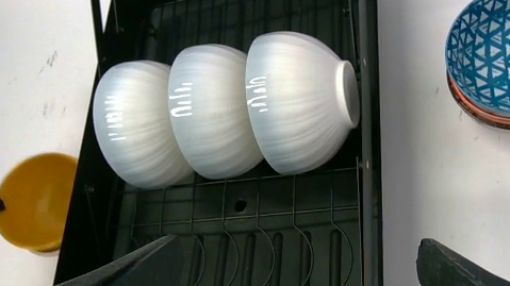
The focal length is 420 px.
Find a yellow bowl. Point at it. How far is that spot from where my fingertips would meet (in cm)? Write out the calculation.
Where the fingertips would meet: at (296, 248), depth ≈ 14.9 cm
Yellow bowl: at (34, 191), depth ≈ 48.9 cm
Forward = object depth - fingertip depth = 48.9 - 14.9 = 34.0 cm
Right of the fingertips ≈ -32.1 cm
Down from the fingertips ≈ -2.4 cm
Total distance = √(forward² + right² + down²) = √(34.0² + (-32.1)² + (-2.4)²) = 46.8 cm
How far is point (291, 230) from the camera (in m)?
0.409
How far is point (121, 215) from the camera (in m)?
0.459
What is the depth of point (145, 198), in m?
0.468
